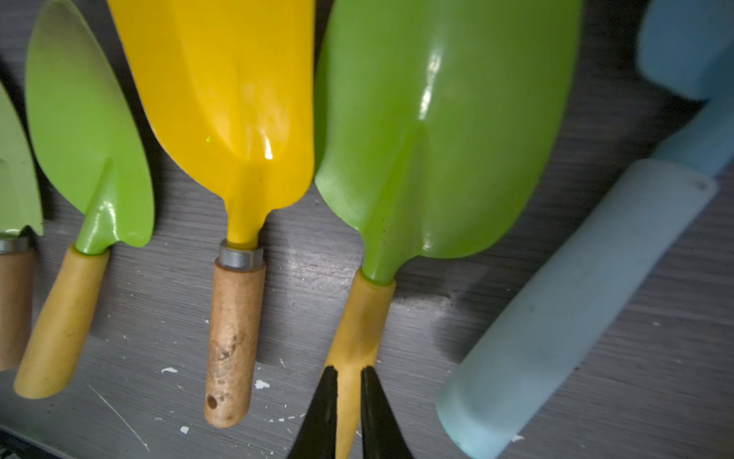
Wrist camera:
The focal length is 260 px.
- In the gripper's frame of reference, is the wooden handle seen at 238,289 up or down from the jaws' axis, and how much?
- 2.1 centimetres up
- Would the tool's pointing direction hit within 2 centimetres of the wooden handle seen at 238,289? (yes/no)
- no
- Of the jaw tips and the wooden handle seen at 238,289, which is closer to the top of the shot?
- the wooden handle seen at 238,289
